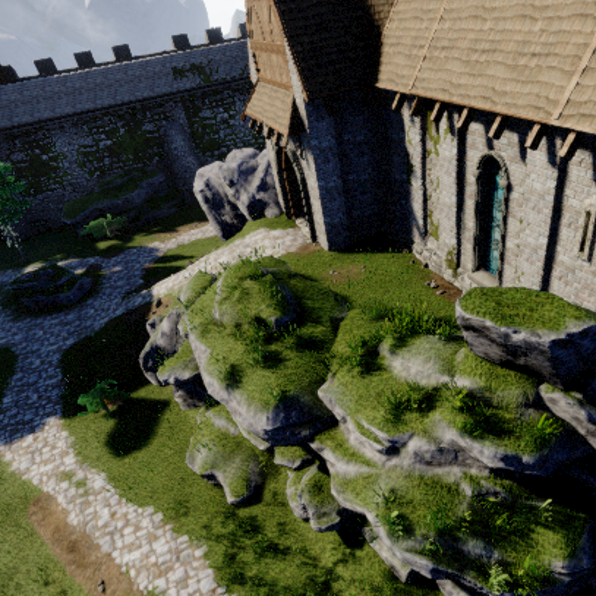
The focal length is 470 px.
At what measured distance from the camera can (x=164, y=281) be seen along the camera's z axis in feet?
80.9

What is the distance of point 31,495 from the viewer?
1769cm

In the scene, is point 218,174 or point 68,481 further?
point 218,174

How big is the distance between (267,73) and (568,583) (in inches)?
787

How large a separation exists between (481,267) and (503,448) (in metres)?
7.74

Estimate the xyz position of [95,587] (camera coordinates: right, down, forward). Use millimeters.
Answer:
(-6115, 8888, 14214)

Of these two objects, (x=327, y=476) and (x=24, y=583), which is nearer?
(x=327, y=476)

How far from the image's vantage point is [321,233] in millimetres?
20061

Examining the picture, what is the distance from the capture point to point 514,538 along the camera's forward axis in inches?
365

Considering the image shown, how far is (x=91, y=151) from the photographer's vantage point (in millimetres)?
42028

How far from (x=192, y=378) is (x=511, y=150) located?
42.4 ft

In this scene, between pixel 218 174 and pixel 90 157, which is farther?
pixel 90 157

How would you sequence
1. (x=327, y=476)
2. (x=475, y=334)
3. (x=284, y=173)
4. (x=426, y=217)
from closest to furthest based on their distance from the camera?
1. (x=475, y=334)
2. (x=327, y=476)
3. (x=426, y=217)
4. (x=284, y=173)

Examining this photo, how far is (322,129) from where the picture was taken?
17610 mm

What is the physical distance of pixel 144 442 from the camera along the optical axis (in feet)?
59.7

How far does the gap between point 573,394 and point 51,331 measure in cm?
2553

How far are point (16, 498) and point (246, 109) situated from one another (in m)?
18.3

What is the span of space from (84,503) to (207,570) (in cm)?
575

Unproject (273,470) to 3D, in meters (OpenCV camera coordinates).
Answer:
(-0.80, 5.86, 15.45)

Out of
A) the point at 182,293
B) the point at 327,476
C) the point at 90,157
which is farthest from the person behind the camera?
the point at 90,157

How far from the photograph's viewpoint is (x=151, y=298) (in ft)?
79.1

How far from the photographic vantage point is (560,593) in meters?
8.80

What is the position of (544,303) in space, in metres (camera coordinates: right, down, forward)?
(5.10, 0.14, 9.23)
